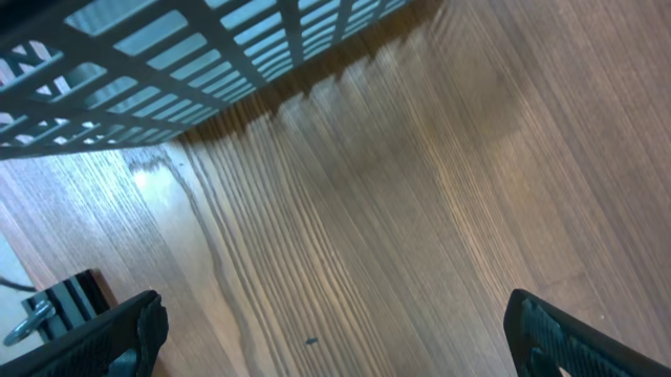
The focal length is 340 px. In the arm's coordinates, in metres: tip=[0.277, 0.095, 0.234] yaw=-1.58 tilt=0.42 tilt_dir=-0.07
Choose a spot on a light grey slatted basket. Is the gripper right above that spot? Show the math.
Light grey slatted basket: pixel (124, 68)
Going straight down, the gripper lands at: (328, 215)
Offset right in the picture ≈ -0.085 m
Offset up in the picture ≈ 0.080 m
Picture right, in the arm's axes = (cos(yaw), sin(yaw)) = (cos(-1.58), sin(-1.58)) = (-0.009, -1.000)
Picture up, in the arm's axes = (-sin(yaw), cos(yaw)) = (1.000, -0.009)
Move = offset right × picture right + offset up × picture up = -0.085 × (-0.009, -1.000) + 0.080 × (1.000, -0.009) = (0.081, 0.084) m
New position = tip + move = (0.277, 0.095) + (0.081, 0.084) = (0.358, 0.179) m
Distance to move = √(0.081² + 0.084²) = 0.117 m
Lined up (within 0.02 m)? 0.117 ≥ 0.02, so no
